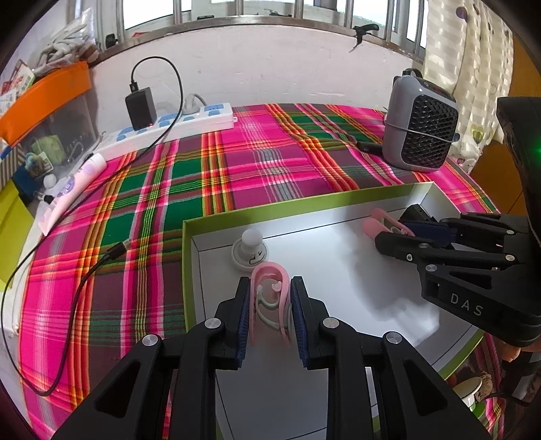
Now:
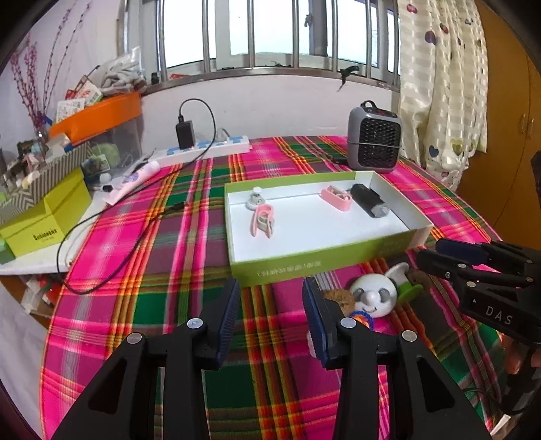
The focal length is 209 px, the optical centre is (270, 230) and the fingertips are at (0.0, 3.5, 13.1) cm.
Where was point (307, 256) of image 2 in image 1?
out of view
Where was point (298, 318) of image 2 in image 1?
out of view
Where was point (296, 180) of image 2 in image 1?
[319, 203]
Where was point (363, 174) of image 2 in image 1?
[420, 187]
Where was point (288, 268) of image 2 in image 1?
out of view
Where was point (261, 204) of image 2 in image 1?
[261, 264]
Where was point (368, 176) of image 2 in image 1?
[425, 189]
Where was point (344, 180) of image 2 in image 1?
[393, 198]
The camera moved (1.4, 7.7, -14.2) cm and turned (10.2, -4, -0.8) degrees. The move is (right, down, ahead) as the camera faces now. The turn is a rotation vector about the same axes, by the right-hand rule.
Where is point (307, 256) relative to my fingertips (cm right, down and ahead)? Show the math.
Match in image 1: out of view, so can't triangulate
Estimated depth ≈ 17.5 cm
Right of the camera = (x − centre x) × depth ÷ focal length = (307 − 270) × 17.5 ÷ 209 = 3.1 cm
Down from the camera = (y − centre y) × depth ÷ focal length = (256 − 230) × 17.5 ÷ 209 = 2.2 cm
From the fingertips = (right, down, depth) − fingertips = (3.1, 2.2, 17.5) − (0.0, 3.5, 13.1) = (3.1, -1.3, 4.4) cm
Between the fingers? no
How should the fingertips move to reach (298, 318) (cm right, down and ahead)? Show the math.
Match in image 1: out of view, so can't triangulate
Estimated depth ≈ 16.6 cm
Right of the camera ≈ 2.4 cm
Down from the camera ≈ 7.6 cm
From the fingertips = (right, down, depth) − fingertips = (2.4, 7.6, 16.6) − (0.0, 3.5, 13.1) = (2.4, 4.1, 3.5) cm
Between the fingers? no
